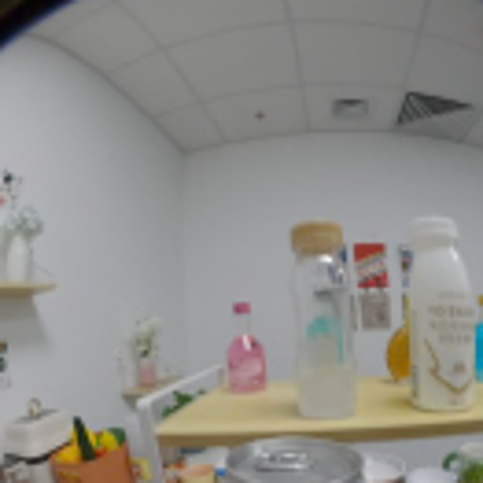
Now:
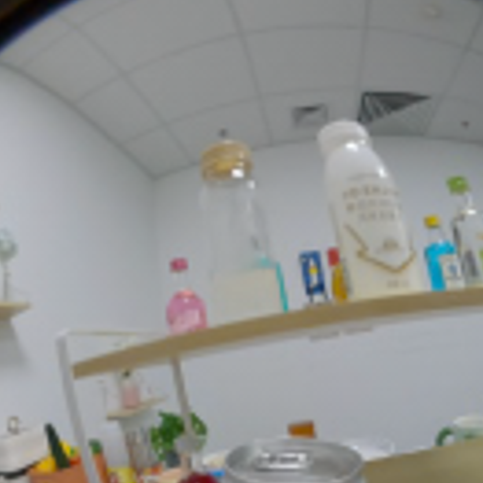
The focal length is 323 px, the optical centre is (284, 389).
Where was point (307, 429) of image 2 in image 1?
out of view
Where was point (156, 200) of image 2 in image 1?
[185, 176]
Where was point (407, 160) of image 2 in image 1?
[443, 164]
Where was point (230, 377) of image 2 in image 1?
hidden
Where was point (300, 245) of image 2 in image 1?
hidden
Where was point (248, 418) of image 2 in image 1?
hidden
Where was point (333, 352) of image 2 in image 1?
hidden
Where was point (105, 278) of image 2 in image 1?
[129, 254]
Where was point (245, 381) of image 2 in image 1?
hidden
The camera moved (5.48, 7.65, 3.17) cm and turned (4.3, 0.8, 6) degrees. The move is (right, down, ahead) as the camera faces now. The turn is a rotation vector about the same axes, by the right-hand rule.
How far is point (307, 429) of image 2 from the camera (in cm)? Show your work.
Same point in image 1: out of view, so can't triangulate
Estimated depth ≈ 21.5 cm
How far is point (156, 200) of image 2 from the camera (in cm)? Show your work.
Same point in image 1: (185, 176)
Lens distortion: too large to triangulate
Estimated depth ≈ 195.5 cm
